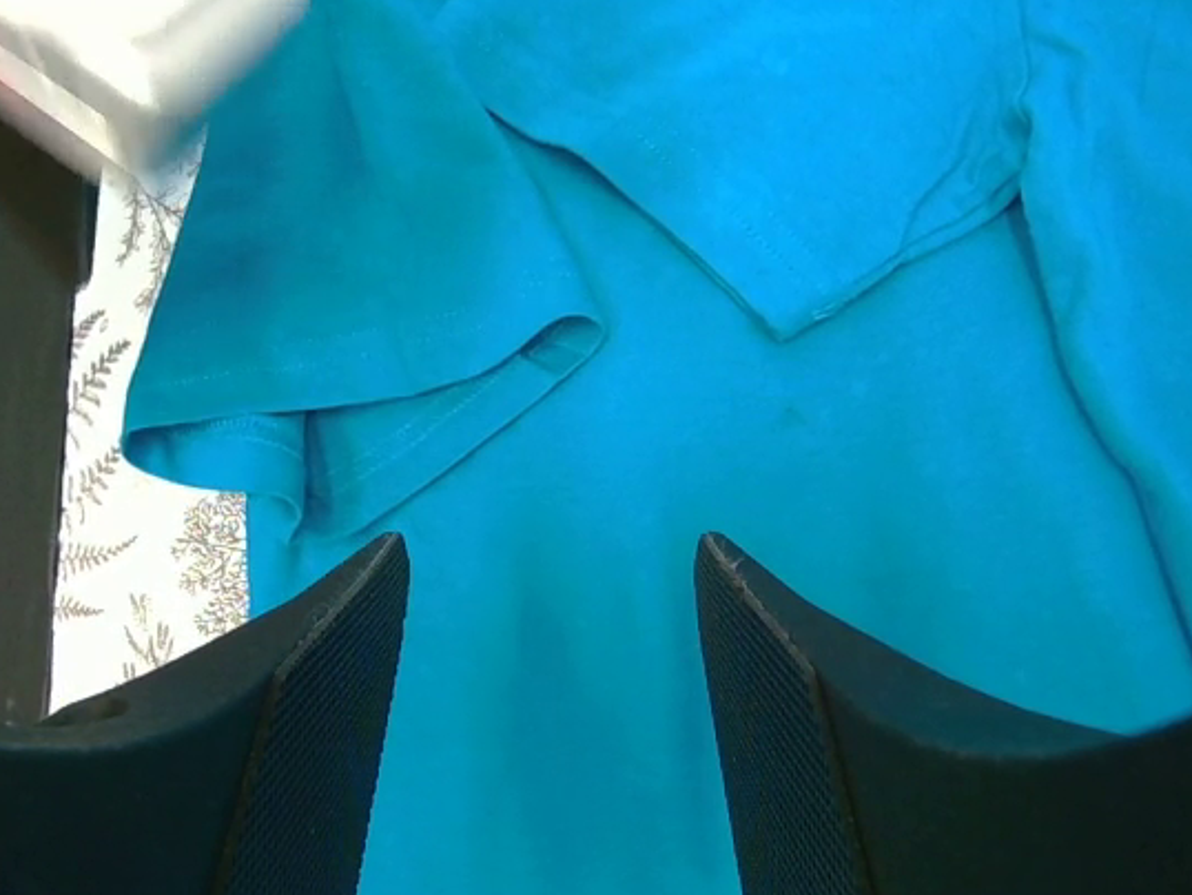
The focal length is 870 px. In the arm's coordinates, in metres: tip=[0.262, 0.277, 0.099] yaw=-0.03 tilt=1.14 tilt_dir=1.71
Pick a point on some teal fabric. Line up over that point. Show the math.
Teal fabric: at (818, 231)
Where the gripper would land: (662, 586)
Gap right in the picture: about 0.045 m
Gap up in the picture: about 0.088 m
Picture right, in the arm's axes = (cos(yaw), sin(yaw)) = (cos(-0.03), sin(-0.03)) = (1.000, -0.030)
Picture up, in the arm's axes = (-sin(yaw), cos(yaw)) = (0.030, 1.000)
Move = gap right * picture right + gap up * picture up = 0.045 * (1.000, -0.030) + 0.088 * (0.030, 1.000) = (0.048, 0.087) m
Goal = tip + move = (0.262, 0.277) + (0.048, 0.087) = (0.310, 0.364) m
Length of the move = sqrt(0.048^2 + 0.087^2) = 0.099 m
Already lined up (within 0.02 m)? 0.099 >= 0.02, so no
